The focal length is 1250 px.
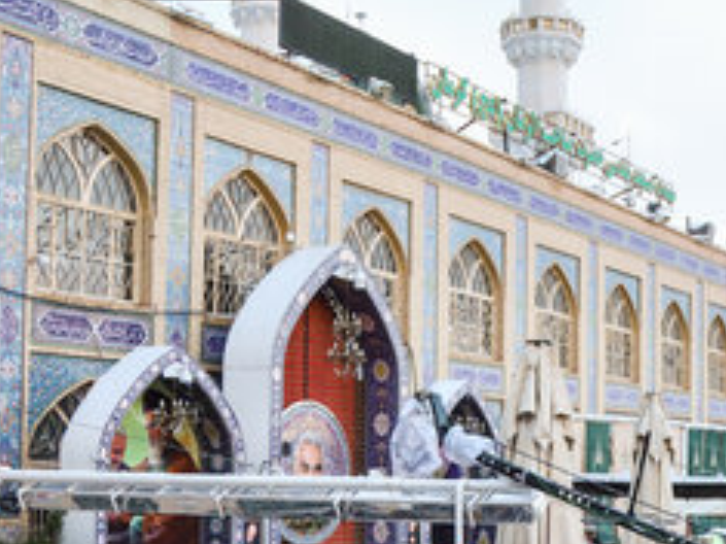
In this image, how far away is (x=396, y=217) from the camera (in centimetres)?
2077

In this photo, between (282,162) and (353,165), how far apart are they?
1.61 meters

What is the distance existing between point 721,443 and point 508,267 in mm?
10684

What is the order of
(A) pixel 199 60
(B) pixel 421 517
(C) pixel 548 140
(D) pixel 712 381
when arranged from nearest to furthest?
(B) pixel 421 517
(A) pixel 199 60
(C) pixel 548 140
(D) pixel 712 381

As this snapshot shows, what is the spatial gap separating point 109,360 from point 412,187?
280 inches

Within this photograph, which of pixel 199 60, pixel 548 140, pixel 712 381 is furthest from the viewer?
pixel 712 381

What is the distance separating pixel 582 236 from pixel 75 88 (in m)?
13.1

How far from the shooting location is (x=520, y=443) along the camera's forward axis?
444 inches

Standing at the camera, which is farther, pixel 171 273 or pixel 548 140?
pixel 548 140

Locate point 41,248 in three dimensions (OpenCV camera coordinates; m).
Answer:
(-3.78, -0.24, 15.31)

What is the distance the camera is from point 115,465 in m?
14.7

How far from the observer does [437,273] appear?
21.4 metres

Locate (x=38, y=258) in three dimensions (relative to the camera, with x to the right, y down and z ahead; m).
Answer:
(-3.80, -0.13, 15.22)

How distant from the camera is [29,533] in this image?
551 inches

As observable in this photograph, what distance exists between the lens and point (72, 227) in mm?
15767

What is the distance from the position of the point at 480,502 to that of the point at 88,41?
27.9 ft

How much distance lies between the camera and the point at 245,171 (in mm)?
18029

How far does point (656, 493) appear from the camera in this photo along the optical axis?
45.2ft

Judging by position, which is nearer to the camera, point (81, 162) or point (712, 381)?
point (81, 162)

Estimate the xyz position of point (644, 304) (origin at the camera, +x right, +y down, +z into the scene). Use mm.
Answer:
(6438, 733, 28175)

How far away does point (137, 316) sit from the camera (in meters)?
16.1

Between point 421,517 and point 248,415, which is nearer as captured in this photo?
point 421,517

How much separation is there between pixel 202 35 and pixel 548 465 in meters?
9.03
